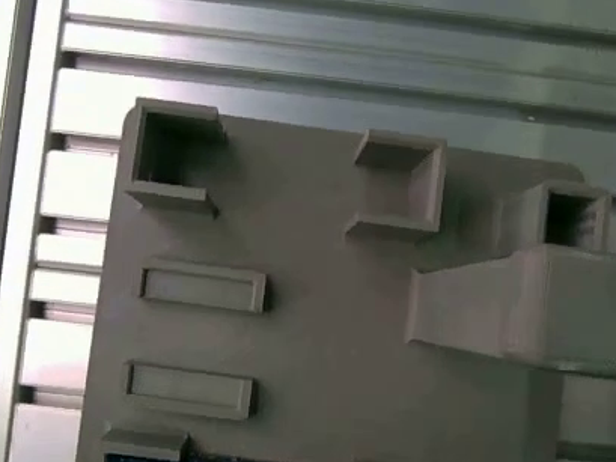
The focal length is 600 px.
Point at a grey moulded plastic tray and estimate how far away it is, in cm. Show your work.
Pixel: (357, 310)
Opposite edges: (95, 326), (561, 392)
Size in the image = sqrt((561 - 95)**2 + (392 - 326)**2) = 471 px
Actual size ~ 21.6 cm
Depth = focal length * actual size / size in the image = 600 * 21.6 / 471 = 27.5 cm
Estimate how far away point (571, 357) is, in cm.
13.5
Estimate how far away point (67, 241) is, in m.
0.277
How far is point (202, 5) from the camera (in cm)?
28.2
